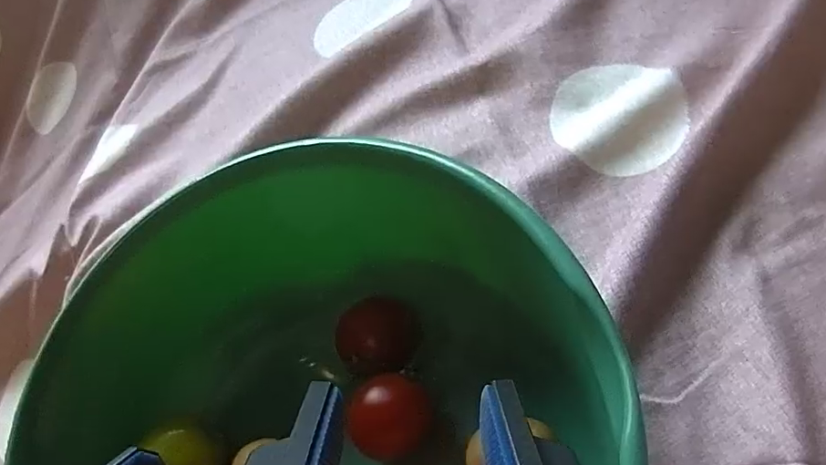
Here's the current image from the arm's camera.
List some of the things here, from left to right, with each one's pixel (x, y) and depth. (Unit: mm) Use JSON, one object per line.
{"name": "red cherry tomato", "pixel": [376, 334], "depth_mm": 194}
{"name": "red cherry tomato", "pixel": [387, 416], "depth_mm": 172}

